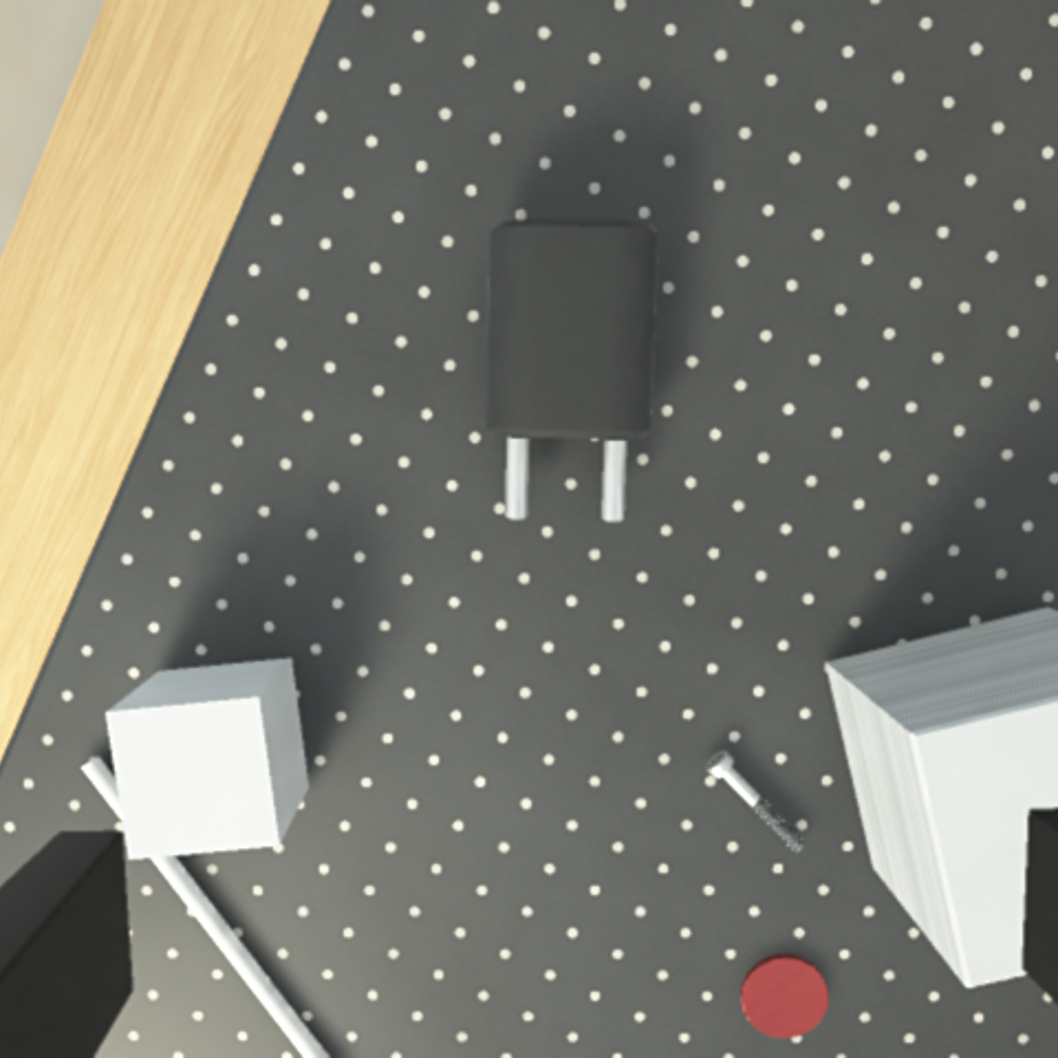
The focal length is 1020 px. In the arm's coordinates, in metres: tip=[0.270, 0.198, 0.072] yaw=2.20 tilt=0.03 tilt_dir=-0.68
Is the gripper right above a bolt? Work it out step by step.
Bolt: at (754, 801)
Where the gripper would land: (542, 648)
Error right in the picture ≈ 0.043 m
Error up in the picture ≈ -0.033 m
Picture right, in the arm's axes = (cos(yaw), sin(yaw)) = (cos(2.20), sin(2.20)) = (-0.589, 0.808)
Picture up, in the arm's axes = (-sin(yaw), cos(yaw)) = (-0.808, -0.589)
Move = error right × picture right + error up × picture up = 0.043 × (-0.589, 0.808) + (-0.033) × (-0.808, -0.589) = (0.001, 0.054) m
Target = tip + move = (0.270, 0.198) + (0.001, 0.054) = (0.271, 0.252) m
Distance to move = √(0.001² + 0.054²) = 0.054 m
Lined up (within 0.02 m)? 0.054 ≥ 0.02, so no
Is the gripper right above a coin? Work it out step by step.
Coin: at (783, 997)
Where the gripper would land: (542, 648)
Error right in the picture ≈ 0.051 m
Error up in the picture ≈ -0.078 m
Picture right, in the arm's axes = (cos(yaw), sin(yaw)) = (cos(2.20), sin(2.20)) = (-0.589, 0.808)
Picture up, in the arm's axes = (-sin(yaw), cos(yaw)) = (-0.808, -0.589)
Move = error right × picture right + error up × picture up = 0.051 × (-0.589, 0.808) + (-0.078) × (-0.808, -0.589) = (0.033, 0.087) m
Target = tip + move = (0.270, 0.198) + (0.033, 0.087) = (0.303, 0.285) m
Distance to move = √(0.033² + 0.087²) = 0.093 m
Lined up (within 0.02 m)? 0.093 ≥ 0.02, so no
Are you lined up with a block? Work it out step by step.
Block: at (208, 759)
Where the gripper would land: (542, 648)
Error right in the picture ≈ -0.064 m
Error up in the picture ≈ -0.013 m
Picture right, in the arm's axes = (cos(yaw), sin(yaw)) = (cos(2.20), sin(2.20)) = (-0.589, 0.808)
Picture up, in the arm's axes = (-sin(yaw), cos(yaw)) = (-0.808, -0.589)
Move = error right × picture right + error up × picture up = -0.064 × (-0.589, 0.808) + (-0.013) × (-0.808, -0.589) = (0.048, -0.044) m
Target = tip + move = (0.270, 0.198) + (0.048, -0.044) = (0.318, 0.154) m
Distance to move = √(0.048² + (-0.044)²) = 0.065 m
Lined up (within 0.02 m)? 0.065 ≥ 0.02, so no
